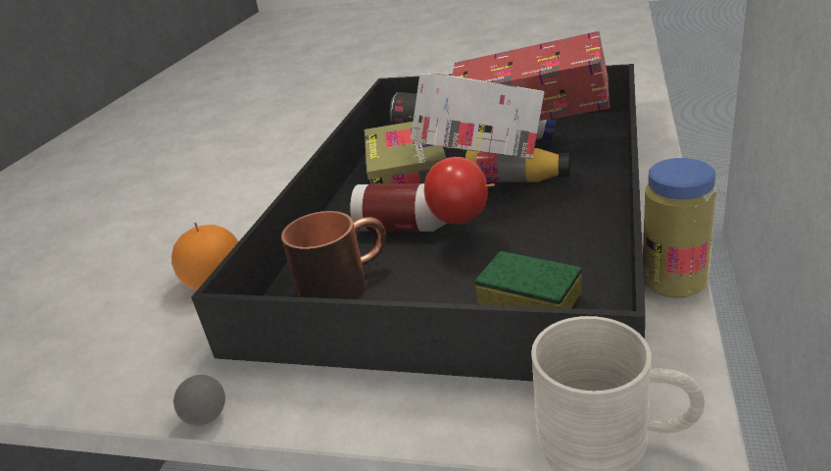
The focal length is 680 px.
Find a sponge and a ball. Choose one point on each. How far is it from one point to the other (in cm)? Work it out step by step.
Sponge: pixel (528, 283), depth: about 64.1 cm
Ball: pixel (199, 399), depth: about 56.9 cm
Gap across the image: about 30.2 cm
Depth gap = 64.1 - 56.9 = 7.2 cm
Straight-line distance = sqrt(gap across the image^2 + depth gap^2) = sqrt(30.2^2 + 7.2^2) = 31.0 cm
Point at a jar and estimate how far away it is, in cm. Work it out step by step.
Location: (678, 227)
Edge pixels: (676, 297), (682, 158)
Span in pixels = sqrt((682 - 676)^2 + (297 - 158)^2) = 139 px
True span: about 13.0 cm
Distance = focal length * true span / span in pixels = 680 * 13.0 / 139 = 63.6 cm
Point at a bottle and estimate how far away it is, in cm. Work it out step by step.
Location: (394, 207)
Edge pixels: (398, 183), (398, 231)
Span in pixels = 231 - 183 = 48 px
True span: about 5.5 cm
Distance = focal length * true span / span in pixels = 680 * 5.5 / 48 = 77.9 cm
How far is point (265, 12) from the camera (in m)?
2.097
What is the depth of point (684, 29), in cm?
402.8
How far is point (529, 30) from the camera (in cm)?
150.7
